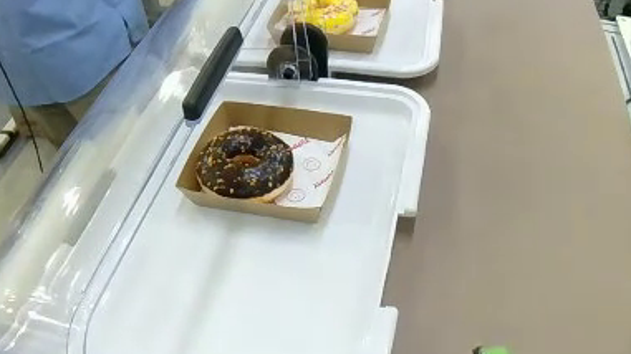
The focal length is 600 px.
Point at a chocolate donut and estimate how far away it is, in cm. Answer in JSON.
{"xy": [247, 164], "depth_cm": 56.3}
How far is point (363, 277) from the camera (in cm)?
49.3
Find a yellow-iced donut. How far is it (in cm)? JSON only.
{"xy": [325, 7], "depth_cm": 75.0}
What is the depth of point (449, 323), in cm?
46.2
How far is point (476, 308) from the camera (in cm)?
46.6
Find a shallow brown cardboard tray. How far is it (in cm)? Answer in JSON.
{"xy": [322, 126], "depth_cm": 60.5}
